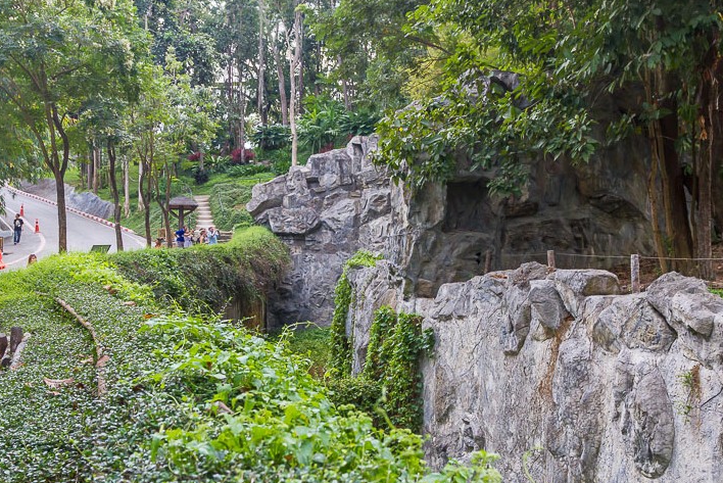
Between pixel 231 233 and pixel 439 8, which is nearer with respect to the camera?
pixel 439 8

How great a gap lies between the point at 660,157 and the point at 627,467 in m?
5.03

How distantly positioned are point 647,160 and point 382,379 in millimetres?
6311

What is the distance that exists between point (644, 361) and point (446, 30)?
12.9m

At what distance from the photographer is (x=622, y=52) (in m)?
8.58

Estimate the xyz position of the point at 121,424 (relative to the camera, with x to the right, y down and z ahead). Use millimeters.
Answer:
(-1464, 1116, 4503)

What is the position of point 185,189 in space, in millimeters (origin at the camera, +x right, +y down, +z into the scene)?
(-8784, -2590, 37159)

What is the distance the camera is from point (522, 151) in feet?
37.8

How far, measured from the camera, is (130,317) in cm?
823

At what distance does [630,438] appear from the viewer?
7.21 metres

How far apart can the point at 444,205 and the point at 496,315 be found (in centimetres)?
439

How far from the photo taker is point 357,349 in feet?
54.7

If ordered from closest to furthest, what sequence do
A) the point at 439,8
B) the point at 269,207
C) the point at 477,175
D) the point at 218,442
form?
the point at 218,442, the point at 439,8, the point at 477,175, the point at 269,207

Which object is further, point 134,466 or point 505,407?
point 505,407

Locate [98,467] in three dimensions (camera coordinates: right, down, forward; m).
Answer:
(-1.38, 1.19, 3.89)

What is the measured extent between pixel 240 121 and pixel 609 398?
33706 mm

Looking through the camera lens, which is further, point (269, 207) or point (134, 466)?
point (269, 207)

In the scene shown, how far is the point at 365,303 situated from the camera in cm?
1675

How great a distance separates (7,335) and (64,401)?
5097 millimetres

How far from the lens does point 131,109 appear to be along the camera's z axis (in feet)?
68.5

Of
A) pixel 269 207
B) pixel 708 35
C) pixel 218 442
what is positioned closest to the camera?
pixel 218 442

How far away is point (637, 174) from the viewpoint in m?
13.2

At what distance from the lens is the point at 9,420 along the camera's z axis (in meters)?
6.06
